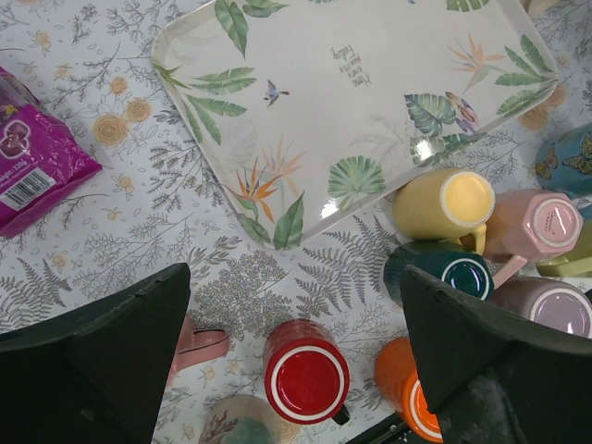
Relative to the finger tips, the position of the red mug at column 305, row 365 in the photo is lower.
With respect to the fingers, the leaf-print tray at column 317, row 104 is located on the right.
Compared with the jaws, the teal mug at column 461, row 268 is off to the right.
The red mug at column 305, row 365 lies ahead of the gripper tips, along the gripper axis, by 0.037m.
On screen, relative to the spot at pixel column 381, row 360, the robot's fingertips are higher.
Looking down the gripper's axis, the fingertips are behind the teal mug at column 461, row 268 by 0.103m.
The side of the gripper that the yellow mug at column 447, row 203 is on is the right.
